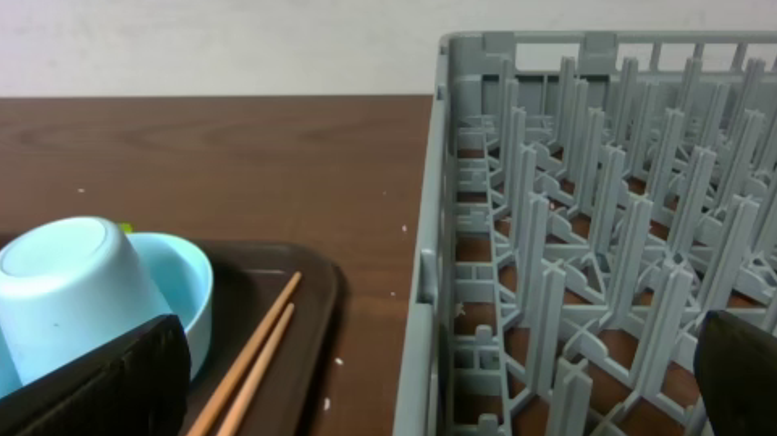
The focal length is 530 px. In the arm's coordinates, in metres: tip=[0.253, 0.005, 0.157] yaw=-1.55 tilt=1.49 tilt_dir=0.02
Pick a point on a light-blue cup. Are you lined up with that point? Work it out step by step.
Light-blue cup: at (84, 280)
Going straight down, the gripper lands: below the picture
Gap right in the picture ≈ -0.159 m
Gap up in the picture ≈ 0.112 m
Picture right, in the arm's axes = (cos(yaw), sin(yaw)) = (cos(-1.55), sin(-1.55)) = (0.021, -1.000)
Picture up, in the arm's axes = (-sin(yaw), cos(yaw)) = (1.000, 0.021)
Move = gap right × picture right + gap up × picture up = -0.159 × (0.021, -1.000) + 0.112 × (1.000, 0.021) = (0.109, 0.161) m
New position = tip + move = (0.253, 0.005) + (0.109, 0.161) = (0.362, 0.166) m
Distance to move = √(0.109² + 0.161²) = 0.194 m
Lined up (within 0.02 m)? 0.194 ≥ 0.02, so no
